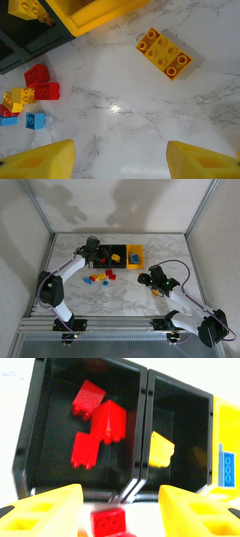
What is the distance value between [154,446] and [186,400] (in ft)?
0.338

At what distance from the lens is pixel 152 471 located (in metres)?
0.261

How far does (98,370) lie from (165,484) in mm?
219

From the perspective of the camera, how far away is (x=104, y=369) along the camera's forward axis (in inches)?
7.09

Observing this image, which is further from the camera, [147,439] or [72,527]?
[147,439]

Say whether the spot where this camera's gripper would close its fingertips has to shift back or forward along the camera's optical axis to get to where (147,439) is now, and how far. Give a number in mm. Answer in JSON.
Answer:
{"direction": "forward", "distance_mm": 76}

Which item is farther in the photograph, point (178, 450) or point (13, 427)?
point (178, 450)

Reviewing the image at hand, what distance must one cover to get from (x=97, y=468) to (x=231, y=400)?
38.7 centimetres

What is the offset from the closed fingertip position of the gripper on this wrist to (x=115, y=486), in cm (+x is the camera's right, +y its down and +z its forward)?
(-0.6, 2.4, 10.4)

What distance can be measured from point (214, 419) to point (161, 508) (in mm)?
193

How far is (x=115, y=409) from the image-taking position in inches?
7.10

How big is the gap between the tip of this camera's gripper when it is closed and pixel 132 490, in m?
0.090

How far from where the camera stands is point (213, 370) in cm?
35.7

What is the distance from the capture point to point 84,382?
0.638ft

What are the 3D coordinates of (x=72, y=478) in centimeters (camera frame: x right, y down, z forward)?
(-6.7, 4.6, 21.0)

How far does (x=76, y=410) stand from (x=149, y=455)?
11.4cm

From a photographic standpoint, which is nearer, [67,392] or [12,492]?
[12,492]

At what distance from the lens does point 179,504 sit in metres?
0.067

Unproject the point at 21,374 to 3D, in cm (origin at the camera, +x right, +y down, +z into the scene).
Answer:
(-13.4, -10.0, 19.8)

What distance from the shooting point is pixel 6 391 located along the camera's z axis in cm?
19.0

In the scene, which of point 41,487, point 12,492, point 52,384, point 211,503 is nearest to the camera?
point 211,503

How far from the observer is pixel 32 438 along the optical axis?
0.131 meters

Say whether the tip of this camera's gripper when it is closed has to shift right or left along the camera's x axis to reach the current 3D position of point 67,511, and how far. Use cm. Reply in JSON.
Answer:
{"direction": "left", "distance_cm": 2.7}

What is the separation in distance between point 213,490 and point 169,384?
199 millimetres

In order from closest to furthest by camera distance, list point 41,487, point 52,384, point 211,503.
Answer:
point 211,503 → point 41,487 → point 52,384

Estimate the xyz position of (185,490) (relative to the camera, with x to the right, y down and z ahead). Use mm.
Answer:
(37, 25, 82)

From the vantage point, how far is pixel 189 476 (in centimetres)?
23.4
